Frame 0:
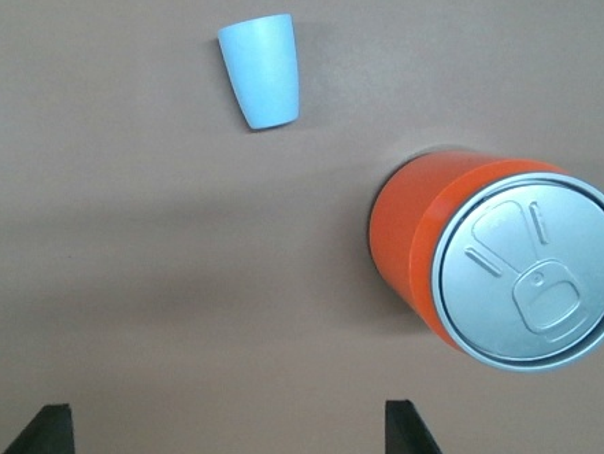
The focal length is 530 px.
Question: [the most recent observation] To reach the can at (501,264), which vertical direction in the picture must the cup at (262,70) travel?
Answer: down

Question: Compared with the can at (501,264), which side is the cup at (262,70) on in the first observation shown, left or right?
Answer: left

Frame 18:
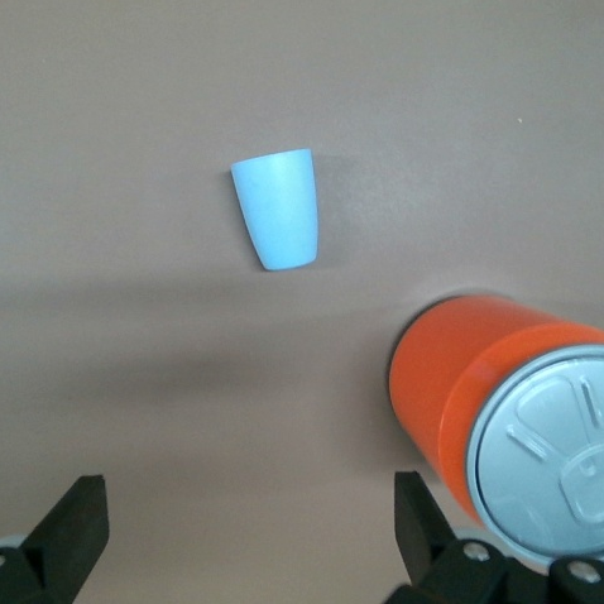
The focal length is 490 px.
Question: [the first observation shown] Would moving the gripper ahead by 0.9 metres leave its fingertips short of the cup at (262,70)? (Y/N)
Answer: N

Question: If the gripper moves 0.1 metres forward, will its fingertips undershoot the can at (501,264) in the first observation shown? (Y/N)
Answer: Y

